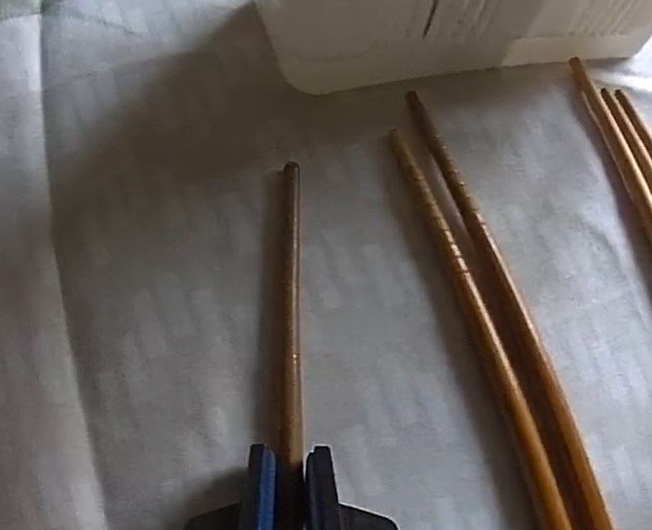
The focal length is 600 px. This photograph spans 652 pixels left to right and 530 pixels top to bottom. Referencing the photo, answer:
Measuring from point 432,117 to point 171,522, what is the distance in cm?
12.4

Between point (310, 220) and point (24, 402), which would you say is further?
point (310, 220)

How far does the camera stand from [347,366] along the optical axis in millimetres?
135

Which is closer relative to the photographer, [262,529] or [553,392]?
[262,529]

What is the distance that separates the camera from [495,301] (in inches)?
5.71

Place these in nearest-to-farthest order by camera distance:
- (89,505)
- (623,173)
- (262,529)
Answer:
(262,529), (89,505), (623,173)

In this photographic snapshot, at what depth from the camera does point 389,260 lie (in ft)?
0.480

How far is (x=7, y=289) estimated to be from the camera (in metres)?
0.133

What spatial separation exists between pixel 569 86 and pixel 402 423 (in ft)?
0.392

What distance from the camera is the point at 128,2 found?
0.561 ft

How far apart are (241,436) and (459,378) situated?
0.171 ft

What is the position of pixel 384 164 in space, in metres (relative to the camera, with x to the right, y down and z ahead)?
(0.016, -0.026, 0.156)

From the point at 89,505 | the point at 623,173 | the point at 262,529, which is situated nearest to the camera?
the point at 262,529

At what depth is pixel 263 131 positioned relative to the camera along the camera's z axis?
156 millimetres

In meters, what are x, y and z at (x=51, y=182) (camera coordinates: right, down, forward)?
(-0.072, -0.023, 0.145)

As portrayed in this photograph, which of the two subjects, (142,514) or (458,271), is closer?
(142,514)

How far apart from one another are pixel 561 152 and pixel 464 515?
0.344 ft

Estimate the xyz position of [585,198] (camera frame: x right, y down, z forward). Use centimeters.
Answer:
(7.4, -2.0, 16.0)

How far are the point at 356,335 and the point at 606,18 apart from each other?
12.1cm

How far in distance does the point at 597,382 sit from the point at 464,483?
0.045 m

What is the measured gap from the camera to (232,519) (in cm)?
9.5

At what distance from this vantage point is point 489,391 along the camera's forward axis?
0.449 feet

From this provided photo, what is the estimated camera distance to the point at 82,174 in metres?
0.146
